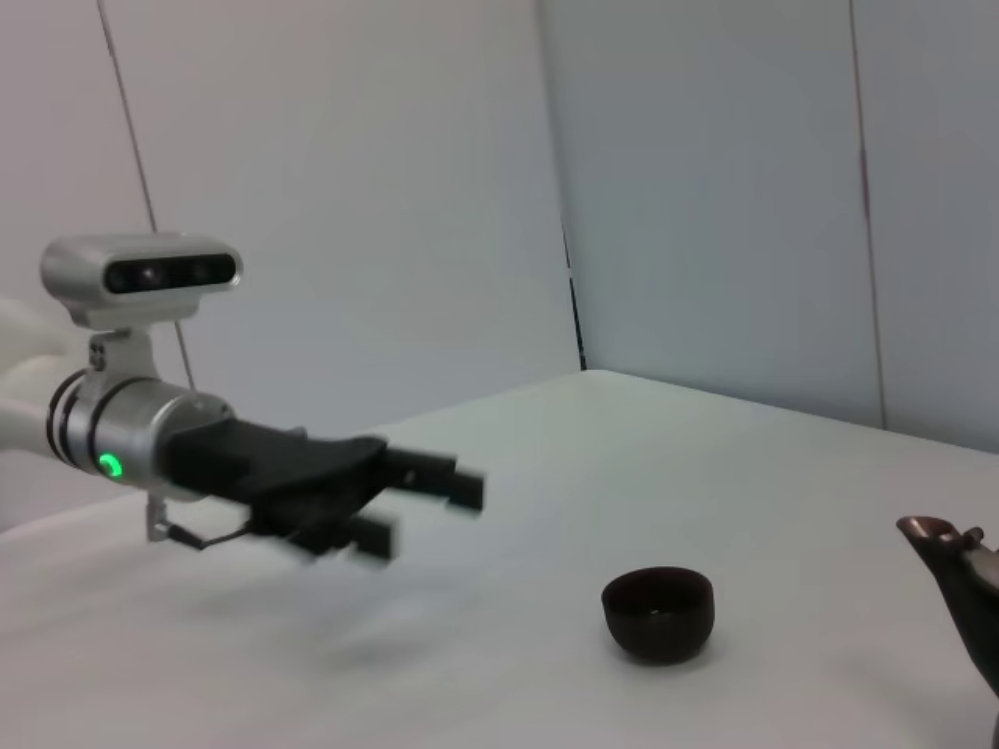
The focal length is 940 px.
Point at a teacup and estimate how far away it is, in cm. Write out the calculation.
Location: (659, 610)
Edge pixels: (604, 616), (714, 616)
Size in the image = 714 − 604 = 110 px
Physical size ≈ 4.9 cm
Depth = focal length × physical size / size in the image = 940 × 4.9 / 110 = 41.9 cm
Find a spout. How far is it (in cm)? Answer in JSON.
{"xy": [945, 546], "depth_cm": 29.2}
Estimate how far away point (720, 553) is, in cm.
53.9
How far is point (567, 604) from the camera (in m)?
0.504
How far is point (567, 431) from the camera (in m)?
0.823
